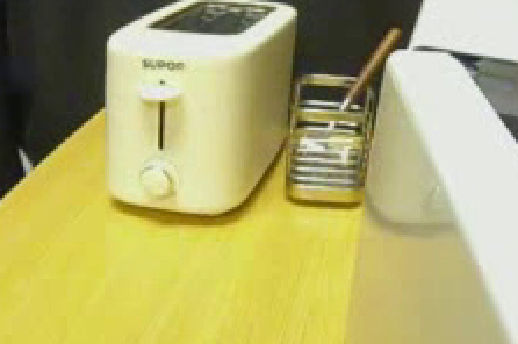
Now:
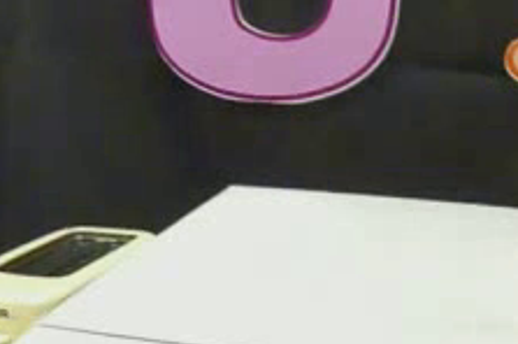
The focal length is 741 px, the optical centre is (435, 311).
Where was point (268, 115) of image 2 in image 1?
out of view
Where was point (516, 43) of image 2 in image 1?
out of view
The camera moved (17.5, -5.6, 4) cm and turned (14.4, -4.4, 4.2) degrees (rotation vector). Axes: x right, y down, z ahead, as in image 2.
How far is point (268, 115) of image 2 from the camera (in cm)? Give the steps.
Match in image 1: out of view, so can't triangulate
Depth by eye ≈ 69.2 cm
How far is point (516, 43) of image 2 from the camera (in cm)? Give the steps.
Match in image 1: out of view, so can't triangulate
Depth by eye ≈ 62.6 cm
